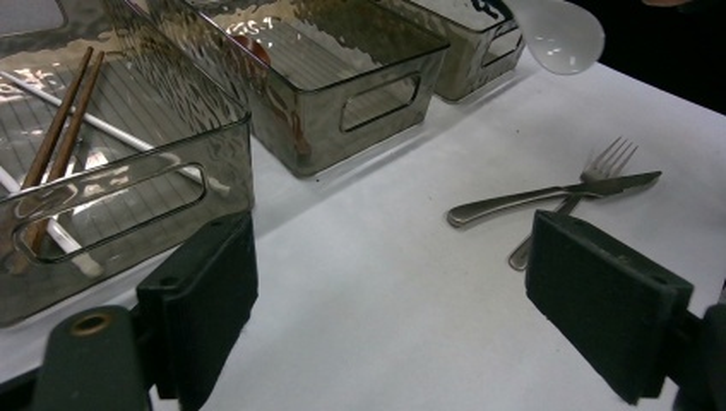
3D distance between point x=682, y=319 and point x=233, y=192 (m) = 0.218
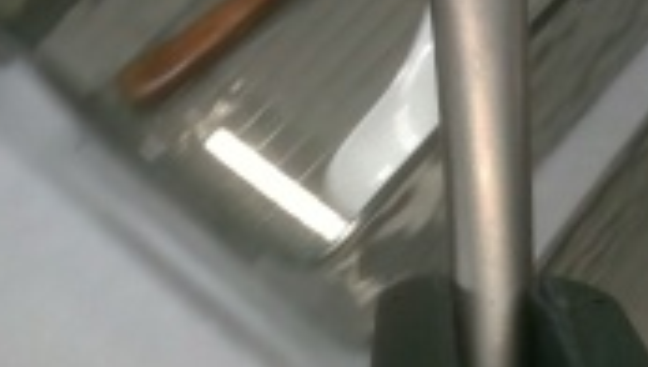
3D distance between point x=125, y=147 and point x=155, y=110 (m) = 0.017
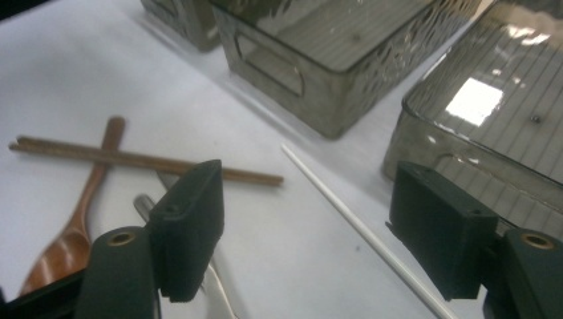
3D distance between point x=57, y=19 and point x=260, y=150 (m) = 0.375
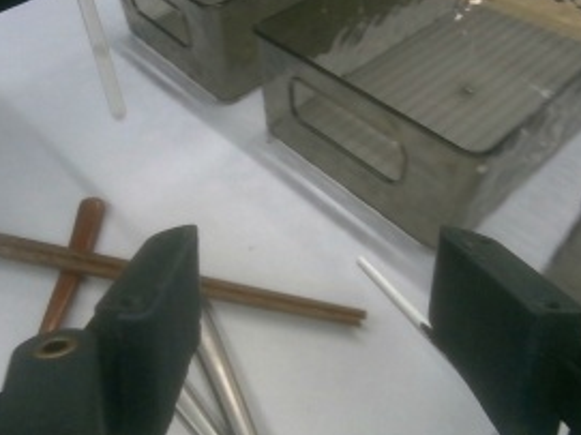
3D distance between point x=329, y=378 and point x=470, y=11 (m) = 0.338
